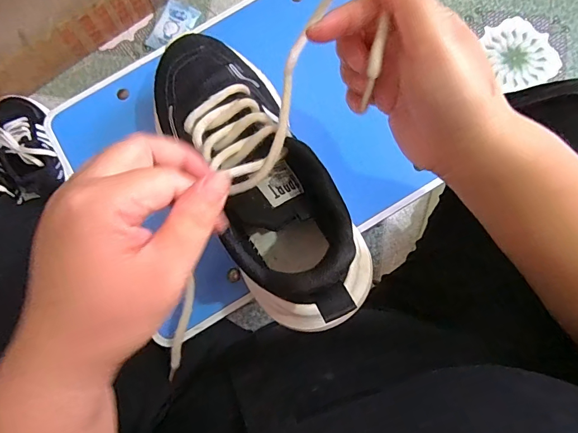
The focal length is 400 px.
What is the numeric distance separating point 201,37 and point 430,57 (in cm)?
18.9

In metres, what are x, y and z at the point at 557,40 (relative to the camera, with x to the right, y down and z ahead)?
(0.552, -0.362, 0.820)

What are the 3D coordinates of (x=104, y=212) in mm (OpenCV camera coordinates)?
(-74, -2, 163)

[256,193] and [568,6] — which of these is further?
[568,6]

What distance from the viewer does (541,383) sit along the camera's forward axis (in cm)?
22.0

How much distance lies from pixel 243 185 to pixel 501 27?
834 mm

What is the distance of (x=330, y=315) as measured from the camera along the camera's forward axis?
225 mm

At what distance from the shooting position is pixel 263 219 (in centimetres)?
26.5

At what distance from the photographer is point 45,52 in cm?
79.7

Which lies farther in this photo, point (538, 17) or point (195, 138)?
point (538, 17)

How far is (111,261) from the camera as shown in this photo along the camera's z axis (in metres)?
0.165

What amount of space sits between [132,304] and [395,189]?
0.237m

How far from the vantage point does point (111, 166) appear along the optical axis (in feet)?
0.608

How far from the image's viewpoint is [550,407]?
200 millimetres

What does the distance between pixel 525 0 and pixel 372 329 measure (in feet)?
2.824

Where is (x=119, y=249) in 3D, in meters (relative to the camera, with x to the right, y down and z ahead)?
(-0.070, 0.013, 0.165)

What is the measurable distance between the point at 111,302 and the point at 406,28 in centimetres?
18.7

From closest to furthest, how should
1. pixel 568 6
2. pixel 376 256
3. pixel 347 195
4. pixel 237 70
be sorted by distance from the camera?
pixel 237 70 < pixel 347 195 < pixel 376 256 < pixel 568 6

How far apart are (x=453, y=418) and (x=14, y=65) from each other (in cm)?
92.7

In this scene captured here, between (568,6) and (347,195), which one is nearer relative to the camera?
(347,195)

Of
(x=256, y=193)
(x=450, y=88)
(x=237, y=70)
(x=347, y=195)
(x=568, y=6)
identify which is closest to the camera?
(x=450, y=88)

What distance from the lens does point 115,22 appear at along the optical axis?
0.829m

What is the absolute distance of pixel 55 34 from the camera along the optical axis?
783mm
